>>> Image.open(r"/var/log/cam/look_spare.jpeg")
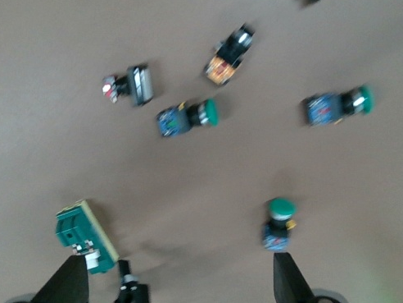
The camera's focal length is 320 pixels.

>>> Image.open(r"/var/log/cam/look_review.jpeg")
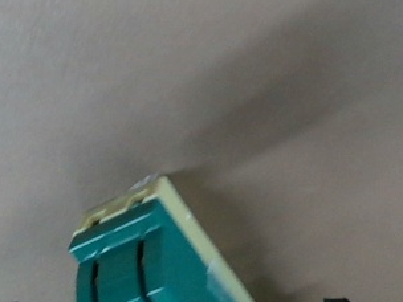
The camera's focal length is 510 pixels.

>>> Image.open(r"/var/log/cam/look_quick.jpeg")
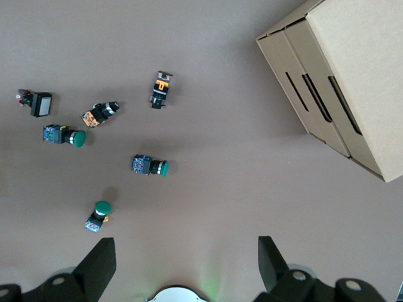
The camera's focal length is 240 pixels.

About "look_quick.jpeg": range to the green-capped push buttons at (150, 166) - 556 millimetres
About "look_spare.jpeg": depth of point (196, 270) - 548 millimetres
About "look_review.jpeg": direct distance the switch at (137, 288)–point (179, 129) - 62 millimetres
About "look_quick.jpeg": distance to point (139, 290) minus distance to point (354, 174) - 114 millimetres
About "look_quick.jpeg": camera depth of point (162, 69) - 507 millimetres
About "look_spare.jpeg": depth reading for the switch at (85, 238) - 486 millimetres
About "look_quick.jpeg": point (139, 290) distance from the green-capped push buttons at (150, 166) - 412 millimetres
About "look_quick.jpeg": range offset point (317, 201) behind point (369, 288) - 527 millimetres
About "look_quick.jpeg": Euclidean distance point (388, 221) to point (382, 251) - 101 millimetres
